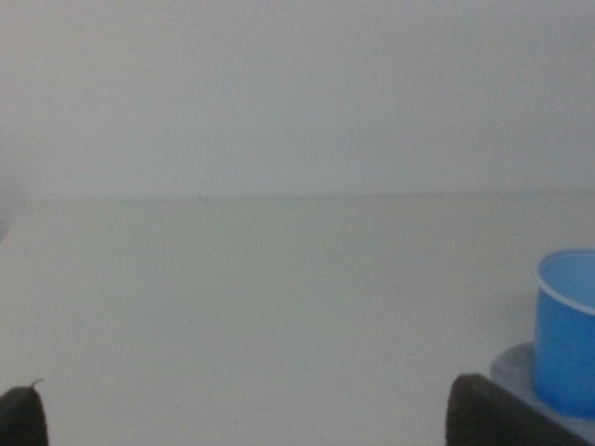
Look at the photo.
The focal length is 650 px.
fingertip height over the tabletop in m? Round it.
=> approximately 0.18 meters
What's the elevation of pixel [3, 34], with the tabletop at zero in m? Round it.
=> approximately 0.16 meters
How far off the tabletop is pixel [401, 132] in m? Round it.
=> approximately 0.06 meters
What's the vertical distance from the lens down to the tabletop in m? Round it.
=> approximately 0.26 meters
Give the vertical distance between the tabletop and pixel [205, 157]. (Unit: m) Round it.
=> approximately 0.04 meters
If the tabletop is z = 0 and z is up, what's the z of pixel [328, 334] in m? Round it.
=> approximately 0.00 meters
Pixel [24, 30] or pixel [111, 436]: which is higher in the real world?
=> pixel [24, 30]
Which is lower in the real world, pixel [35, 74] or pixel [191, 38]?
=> pixel [35, 74]
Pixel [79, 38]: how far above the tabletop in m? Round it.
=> approximately 0.15 meters
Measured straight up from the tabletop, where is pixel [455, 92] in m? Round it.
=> approximately 0.10 meters
